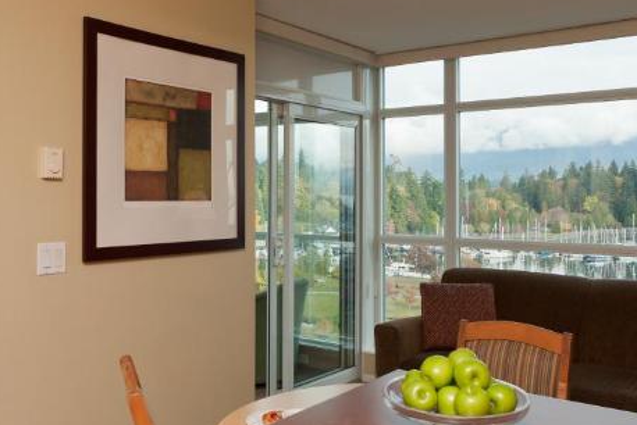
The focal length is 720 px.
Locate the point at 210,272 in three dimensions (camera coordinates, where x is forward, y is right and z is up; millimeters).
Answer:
(3425, -519, -288)

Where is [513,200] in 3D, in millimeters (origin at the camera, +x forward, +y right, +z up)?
(5059, 1343, 85)

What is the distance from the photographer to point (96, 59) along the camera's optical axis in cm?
281

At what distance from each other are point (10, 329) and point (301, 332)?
260cm

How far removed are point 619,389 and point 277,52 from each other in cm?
273

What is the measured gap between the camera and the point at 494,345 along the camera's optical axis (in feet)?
8.88

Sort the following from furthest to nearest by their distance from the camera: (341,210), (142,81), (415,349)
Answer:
(341,210) → (415,349) → (142,81)

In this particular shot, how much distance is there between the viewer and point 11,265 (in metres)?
2.54

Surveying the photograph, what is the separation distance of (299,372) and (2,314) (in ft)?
8.86

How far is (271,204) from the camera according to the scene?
456 cm

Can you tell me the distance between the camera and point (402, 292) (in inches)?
220

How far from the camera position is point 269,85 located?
14.5ft

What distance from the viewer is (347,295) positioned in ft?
17.8

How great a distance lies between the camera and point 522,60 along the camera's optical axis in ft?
16.3

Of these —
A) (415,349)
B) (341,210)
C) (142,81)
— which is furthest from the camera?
(341,210)

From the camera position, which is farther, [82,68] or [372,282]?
[372,282]

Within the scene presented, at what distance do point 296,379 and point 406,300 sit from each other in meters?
1.18

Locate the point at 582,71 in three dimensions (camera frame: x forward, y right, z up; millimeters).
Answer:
(4737, 1698, 917)

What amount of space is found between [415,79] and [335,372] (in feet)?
7.45

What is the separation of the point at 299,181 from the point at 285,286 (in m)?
0.71

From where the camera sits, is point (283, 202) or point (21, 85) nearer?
point (21, 85)

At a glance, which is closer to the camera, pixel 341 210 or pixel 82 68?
pixel 82 68

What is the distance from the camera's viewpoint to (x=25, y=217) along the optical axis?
8.47ft
